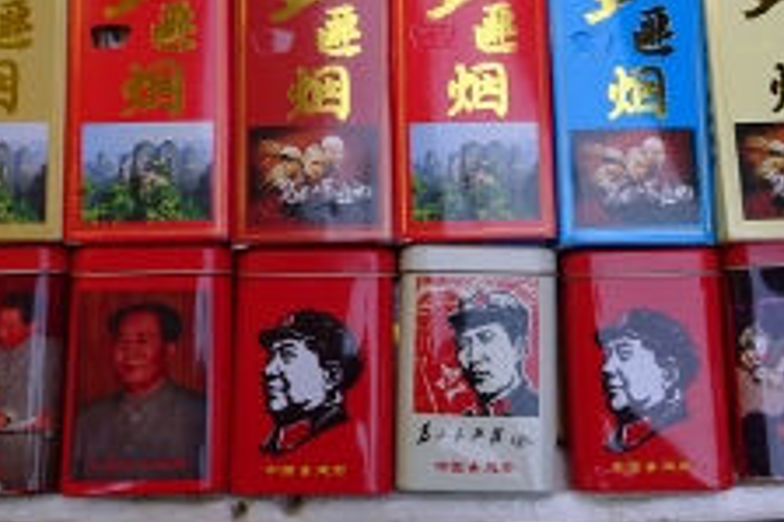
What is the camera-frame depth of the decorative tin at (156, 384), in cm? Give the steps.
Edge pixels: (151, 245), (144, 494)
Real span across the view ≈ 10.0 cm
Span in the image = √((151 − 144)² + (494 − 245)²) = 249 px
Focal length ≈ 970 px
Depth = focal length × real span / span in the image = 970 × 10.0 / 249 = 39.0 cm
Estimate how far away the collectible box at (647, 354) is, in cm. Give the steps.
Edge pixels: (650, 248), (650, 492)
Real span across the view ≈ 10.0 cm
Span in the image = 492 − 248 = 244 px
Depth = focal length × real span / span in the image = 970 × 10.0 / 244 = 39.8 cm
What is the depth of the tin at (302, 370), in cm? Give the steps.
Edge pixels: (314, 247), (311, 495)
Real span across the view ≈ 10.0 cm
Span in the image = √((314 − 311)² + (495 − 247)²) = 248 px
Depth = focal length × real span / span in the image = 970 × 10.0 / 248 = 39.1 cm
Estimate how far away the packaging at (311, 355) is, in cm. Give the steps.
Edge pixels: (313, 246), (311, 495)
Real span across the view ≈ 10.1 cm
Span in the image = √((313 − 311)² + (495 − 246)²) = 249 px
Depth = focal length × real span / span in the image = 970 × 10.1 / 249 = 39.3 cm
